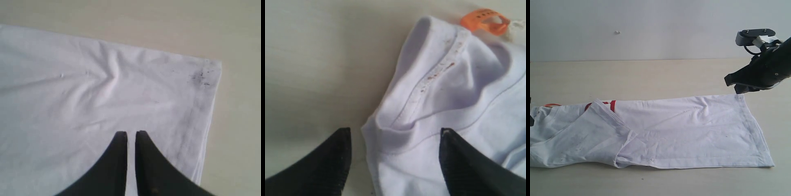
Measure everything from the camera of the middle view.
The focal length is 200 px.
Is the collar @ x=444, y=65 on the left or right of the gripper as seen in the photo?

Right.

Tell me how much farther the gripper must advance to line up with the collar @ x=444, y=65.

1.3 in.

